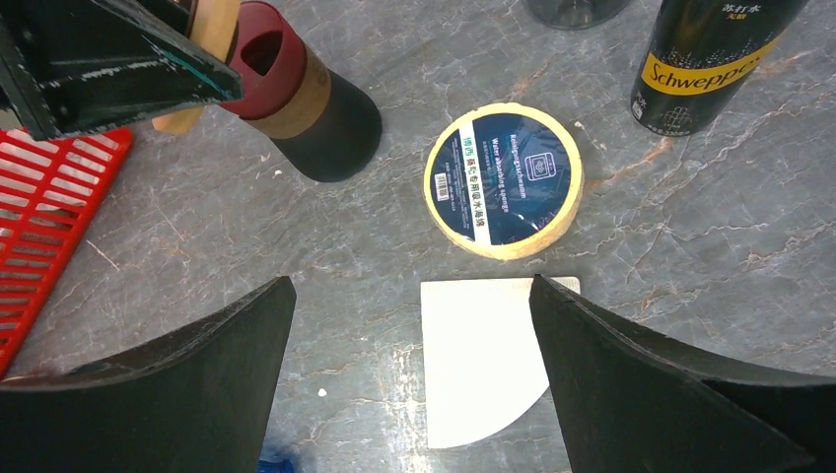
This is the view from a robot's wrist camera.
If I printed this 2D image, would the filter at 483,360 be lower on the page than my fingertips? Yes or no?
yes
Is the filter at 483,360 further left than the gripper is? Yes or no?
no
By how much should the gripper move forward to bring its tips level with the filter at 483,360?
4.2 centimeters
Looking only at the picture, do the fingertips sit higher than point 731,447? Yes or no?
yes
